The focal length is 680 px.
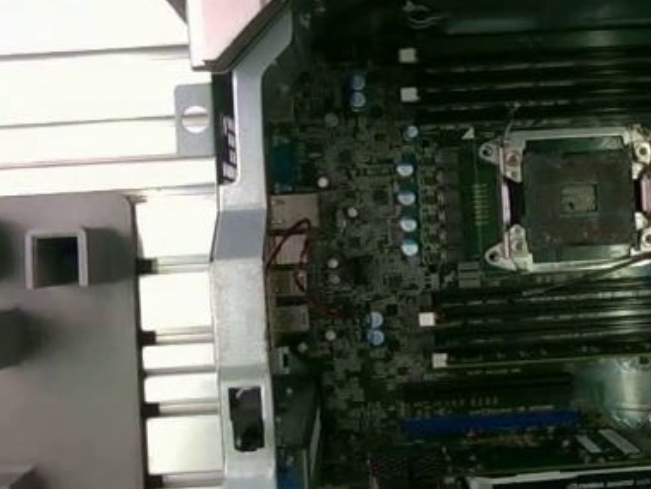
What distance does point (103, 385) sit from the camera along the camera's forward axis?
38.2 cm

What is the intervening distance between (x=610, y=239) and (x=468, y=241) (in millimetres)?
75

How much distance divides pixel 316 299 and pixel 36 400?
0.166 m

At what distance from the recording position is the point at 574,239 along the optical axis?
1.156ft

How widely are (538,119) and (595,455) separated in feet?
0.555

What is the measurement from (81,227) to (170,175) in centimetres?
6.0

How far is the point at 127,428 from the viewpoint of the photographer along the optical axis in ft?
1.251

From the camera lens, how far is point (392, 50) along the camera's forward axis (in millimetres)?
350

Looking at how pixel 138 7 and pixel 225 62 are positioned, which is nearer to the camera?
pixel 225 62

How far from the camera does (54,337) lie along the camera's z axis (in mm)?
383

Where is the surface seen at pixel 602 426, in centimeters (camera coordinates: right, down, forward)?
(14.0, 9.2, 33.9)

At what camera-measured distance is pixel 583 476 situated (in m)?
0.287

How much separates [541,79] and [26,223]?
0.291m

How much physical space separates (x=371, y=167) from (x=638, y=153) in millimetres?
141

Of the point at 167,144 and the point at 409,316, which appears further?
the point at 167,144

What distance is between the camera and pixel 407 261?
1.174 feet

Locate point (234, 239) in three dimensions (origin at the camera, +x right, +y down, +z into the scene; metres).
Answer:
(-0.028, -0.002, 0.217)

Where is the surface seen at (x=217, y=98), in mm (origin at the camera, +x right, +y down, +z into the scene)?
(-36, -49, 227)

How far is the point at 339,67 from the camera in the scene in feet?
1.172

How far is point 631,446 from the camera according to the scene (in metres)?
0.302

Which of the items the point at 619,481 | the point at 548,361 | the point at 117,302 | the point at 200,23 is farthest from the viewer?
the point at 117,302

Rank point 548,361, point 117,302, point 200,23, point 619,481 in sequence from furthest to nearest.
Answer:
point 117,302, point 548,361, point 619,481, point 200,23
